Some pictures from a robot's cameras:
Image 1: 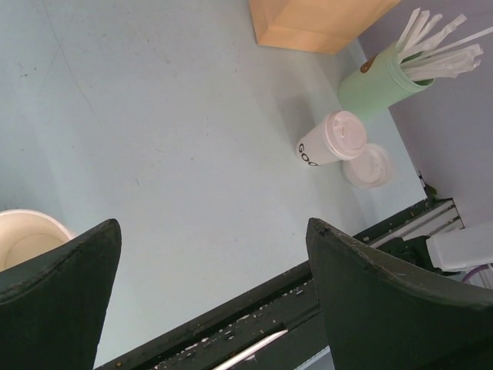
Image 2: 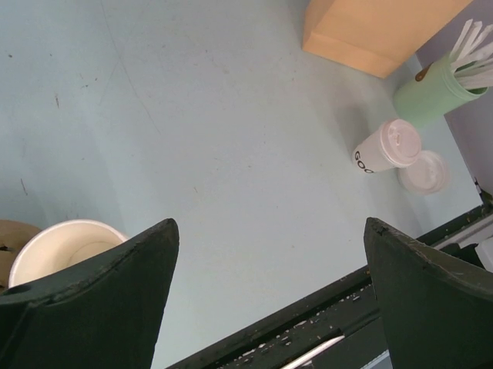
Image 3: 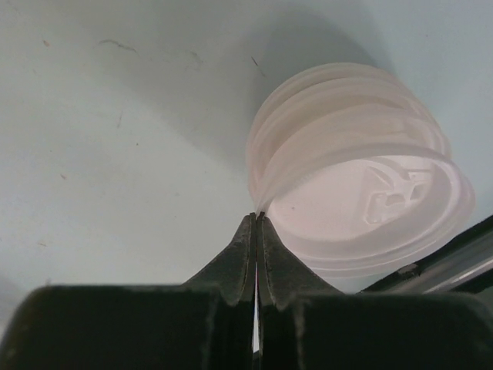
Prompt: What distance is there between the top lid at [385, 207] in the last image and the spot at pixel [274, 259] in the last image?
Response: 3.6 inches

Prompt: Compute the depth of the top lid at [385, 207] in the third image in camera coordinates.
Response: 6.4 inches

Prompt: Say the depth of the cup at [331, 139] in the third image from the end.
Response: 22.6 inches

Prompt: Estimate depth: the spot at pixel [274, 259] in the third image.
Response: 3.7 inches

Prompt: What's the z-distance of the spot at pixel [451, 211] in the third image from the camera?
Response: 6.1 inches

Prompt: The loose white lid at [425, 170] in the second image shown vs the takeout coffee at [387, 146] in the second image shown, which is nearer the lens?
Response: the takeout coffee

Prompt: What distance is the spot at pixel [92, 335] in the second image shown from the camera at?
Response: 3.2 inches

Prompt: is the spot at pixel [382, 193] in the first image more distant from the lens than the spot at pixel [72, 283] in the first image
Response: yep

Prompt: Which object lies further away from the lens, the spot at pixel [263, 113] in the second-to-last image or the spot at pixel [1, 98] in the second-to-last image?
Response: the spot at pixel [263, 113] in the second-to-last image

